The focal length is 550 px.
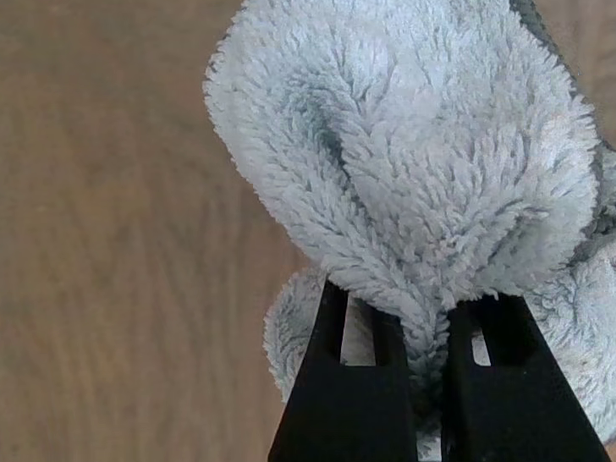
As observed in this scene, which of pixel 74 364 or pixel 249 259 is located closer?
pixel 249 259

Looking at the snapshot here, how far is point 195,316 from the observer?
0.751 ft

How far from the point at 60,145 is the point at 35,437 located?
134 millimetres

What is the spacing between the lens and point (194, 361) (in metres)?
0.235

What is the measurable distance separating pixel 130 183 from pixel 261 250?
56 millimetres

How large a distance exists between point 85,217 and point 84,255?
16 mm

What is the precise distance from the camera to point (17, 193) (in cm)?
22.8

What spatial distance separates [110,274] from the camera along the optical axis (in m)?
0.230

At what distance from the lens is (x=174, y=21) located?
0.649ft

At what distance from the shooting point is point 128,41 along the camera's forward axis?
0.667ft

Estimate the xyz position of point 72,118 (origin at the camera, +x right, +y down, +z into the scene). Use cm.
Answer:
(-8.8, -4.2, 21.5)

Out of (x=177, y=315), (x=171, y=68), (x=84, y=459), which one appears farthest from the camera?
(x=84, y=459)

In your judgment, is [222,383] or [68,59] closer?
[68,59]

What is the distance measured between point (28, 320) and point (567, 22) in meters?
0.238

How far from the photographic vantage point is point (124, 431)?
0.250 metres

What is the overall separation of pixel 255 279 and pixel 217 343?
0.108ft

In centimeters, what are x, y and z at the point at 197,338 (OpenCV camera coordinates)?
(-4.5, 4.4, 23.1)

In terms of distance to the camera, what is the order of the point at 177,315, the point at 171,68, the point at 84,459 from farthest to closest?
the point at 84,459 > the point at 177,315 > the point at 171,68

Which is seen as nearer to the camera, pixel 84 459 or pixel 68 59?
pixel 68 59

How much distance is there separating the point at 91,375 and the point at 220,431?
0.059m

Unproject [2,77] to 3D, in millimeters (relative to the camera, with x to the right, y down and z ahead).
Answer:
(-113, -57, 216)

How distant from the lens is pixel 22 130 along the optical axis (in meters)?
0.220

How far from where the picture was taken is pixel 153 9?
198mm
